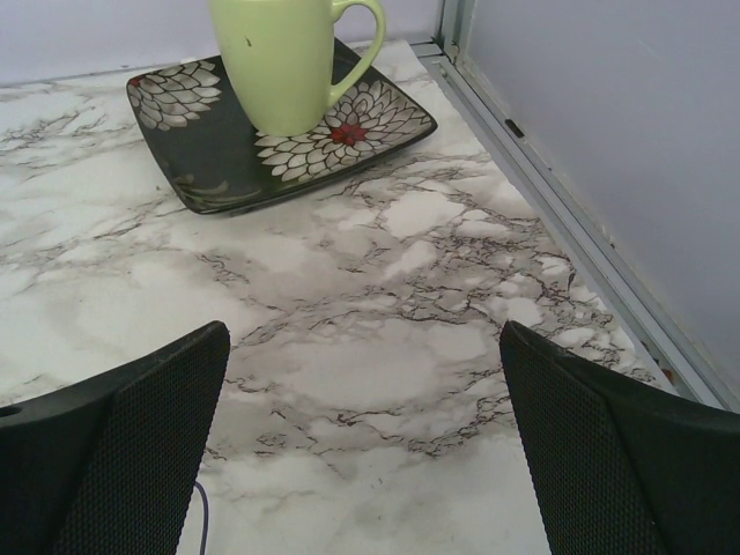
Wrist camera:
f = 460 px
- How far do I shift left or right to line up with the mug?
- left by 2.1 inches
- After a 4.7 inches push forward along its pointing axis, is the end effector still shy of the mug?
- yes
